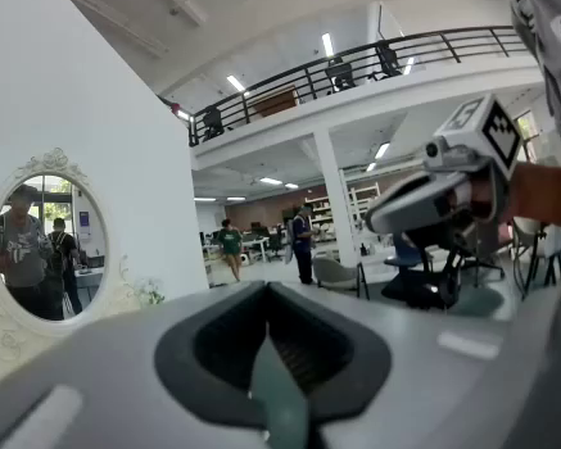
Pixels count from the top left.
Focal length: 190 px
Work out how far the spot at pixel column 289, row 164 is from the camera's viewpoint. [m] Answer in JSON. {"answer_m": 4.59}
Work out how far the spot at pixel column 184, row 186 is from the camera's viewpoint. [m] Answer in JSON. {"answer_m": 1.24}
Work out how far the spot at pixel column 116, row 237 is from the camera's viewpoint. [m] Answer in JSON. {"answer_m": 0.71}
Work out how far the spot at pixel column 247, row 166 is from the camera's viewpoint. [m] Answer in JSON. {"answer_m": 4.24}
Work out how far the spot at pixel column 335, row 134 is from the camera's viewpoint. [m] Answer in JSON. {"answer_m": 3.18}
